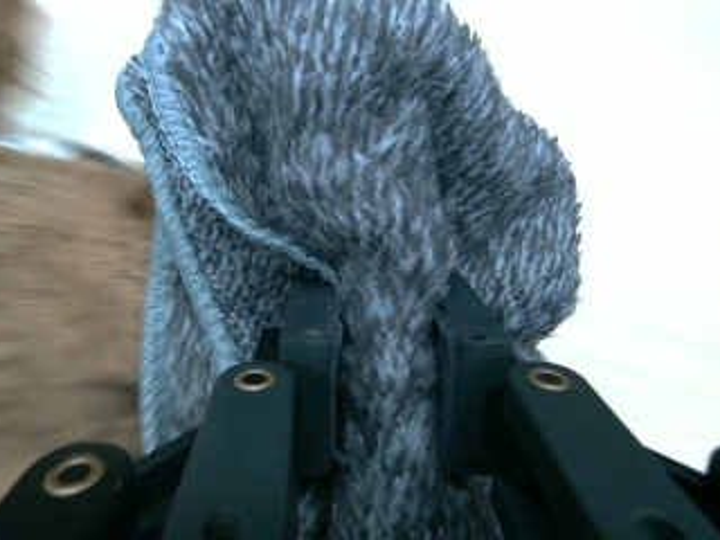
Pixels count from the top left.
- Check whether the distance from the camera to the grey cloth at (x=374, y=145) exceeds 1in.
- yes
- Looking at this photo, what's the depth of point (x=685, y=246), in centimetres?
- 23.1cm
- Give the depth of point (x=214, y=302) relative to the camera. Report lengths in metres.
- 0.098m
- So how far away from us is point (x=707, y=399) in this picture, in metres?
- 0.210m
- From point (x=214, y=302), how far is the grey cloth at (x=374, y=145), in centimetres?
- 4.5cm
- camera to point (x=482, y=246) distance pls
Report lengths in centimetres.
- 11.4cm
